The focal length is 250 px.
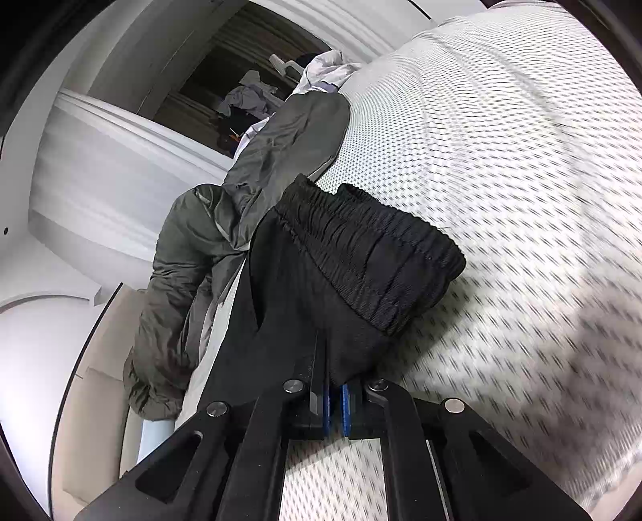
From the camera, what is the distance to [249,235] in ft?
2.218

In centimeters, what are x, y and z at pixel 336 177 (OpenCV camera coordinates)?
(0.9, -15.6, 37.1)

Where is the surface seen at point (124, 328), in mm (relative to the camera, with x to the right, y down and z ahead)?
(-1639, 415, 1434)

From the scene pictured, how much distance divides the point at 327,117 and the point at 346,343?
2.147 feet

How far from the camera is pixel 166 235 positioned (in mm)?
794

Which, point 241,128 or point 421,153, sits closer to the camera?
point 421,153

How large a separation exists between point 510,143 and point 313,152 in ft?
1.456

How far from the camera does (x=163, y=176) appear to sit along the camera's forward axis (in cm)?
137.4

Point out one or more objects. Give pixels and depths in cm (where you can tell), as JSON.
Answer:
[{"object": "pants", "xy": [289, 313]}, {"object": "grey duvet", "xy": [257, 172], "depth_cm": 75.6}, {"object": "waistband", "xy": [372, 256]}]

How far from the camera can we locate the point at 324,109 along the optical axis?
61.7cm

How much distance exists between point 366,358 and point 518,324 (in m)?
0.074

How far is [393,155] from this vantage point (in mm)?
250

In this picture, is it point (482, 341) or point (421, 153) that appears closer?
point (482, 341)

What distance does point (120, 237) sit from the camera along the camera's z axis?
4.830ft

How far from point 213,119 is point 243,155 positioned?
8.773 ft

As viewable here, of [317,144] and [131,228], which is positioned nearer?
[317,144]

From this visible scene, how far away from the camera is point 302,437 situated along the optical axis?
0.068m

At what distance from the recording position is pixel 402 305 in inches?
4.01
